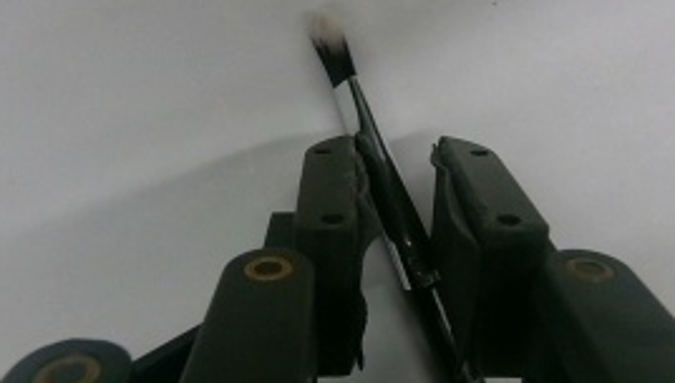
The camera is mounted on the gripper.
3D distance between the point at (444, 222) and the point at (11, 293): 9 cm
depth reading for the thin black brush at (396, 230): 10 cm
camera-to-point at (187, 195) distance: 11 cm
depth to the point at (11, 293): 11 cm
distance the thin black brush at (396, 230) to the point at (646, 26): 7 cm
the point at (442, 16) depth (from camera): 11 cm
